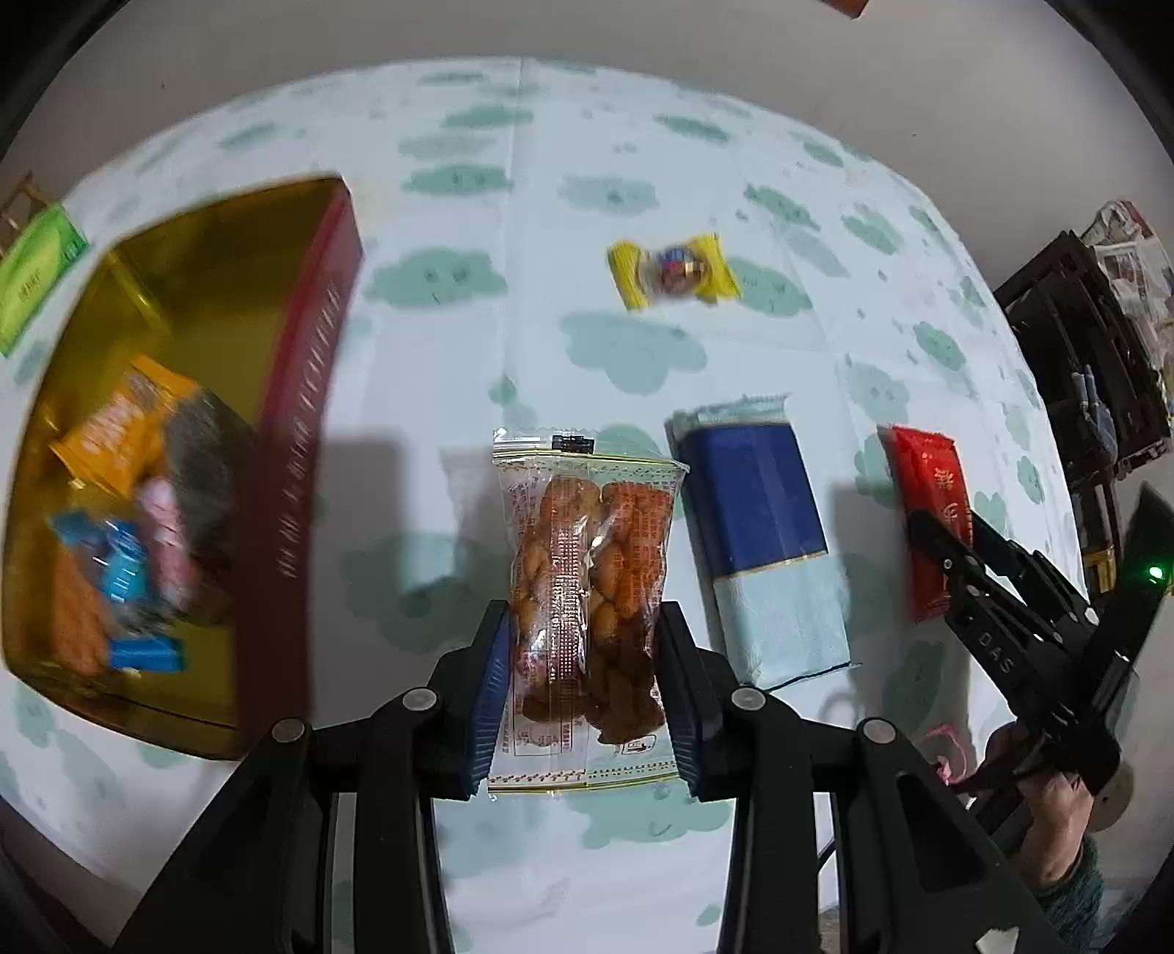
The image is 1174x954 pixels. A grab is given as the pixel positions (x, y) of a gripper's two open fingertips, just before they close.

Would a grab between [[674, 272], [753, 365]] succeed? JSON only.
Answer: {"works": false, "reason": "finger_hits_object"}

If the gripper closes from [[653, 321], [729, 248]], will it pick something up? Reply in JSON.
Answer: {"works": true}

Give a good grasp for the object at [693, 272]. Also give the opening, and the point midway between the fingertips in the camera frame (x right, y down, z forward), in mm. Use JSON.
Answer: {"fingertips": [[661, 242], [726, 327]], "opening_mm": 64, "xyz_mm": [57, -114, 213]}

